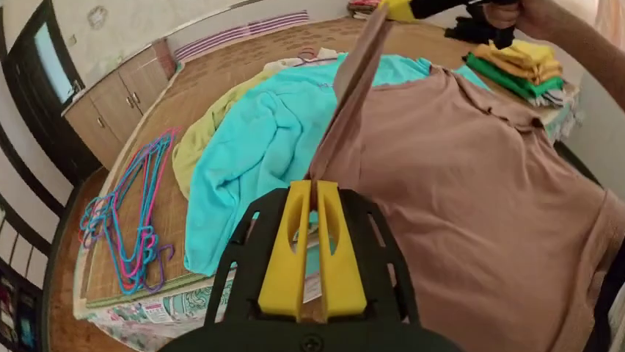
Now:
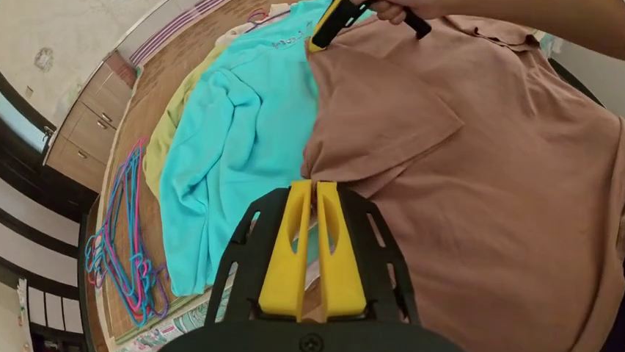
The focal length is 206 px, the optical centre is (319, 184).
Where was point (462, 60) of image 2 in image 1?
[472, 132]
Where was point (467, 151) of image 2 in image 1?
[462, 203]
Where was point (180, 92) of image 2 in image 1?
[224, 100]
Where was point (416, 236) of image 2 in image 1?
[412, 260]
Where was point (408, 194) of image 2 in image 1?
[411, 226]
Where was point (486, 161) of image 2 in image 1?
[476, 213]
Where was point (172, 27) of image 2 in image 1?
[222, 37]
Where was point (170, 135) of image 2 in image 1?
[209, 133]
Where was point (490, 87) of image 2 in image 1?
[490, 157]
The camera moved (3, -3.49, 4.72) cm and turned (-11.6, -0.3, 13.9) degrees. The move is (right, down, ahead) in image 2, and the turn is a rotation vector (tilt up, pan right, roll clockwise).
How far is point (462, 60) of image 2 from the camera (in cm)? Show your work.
Match in image 1: (472, 132)
Lens distortion: too large to triangulate
Depth ≈ 23.1 cm
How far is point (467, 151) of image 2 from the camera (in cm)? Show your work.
Match in image 1: (462, 203)
Lens distortion: too large to triangulate
Depth ≈ 19.3 cm
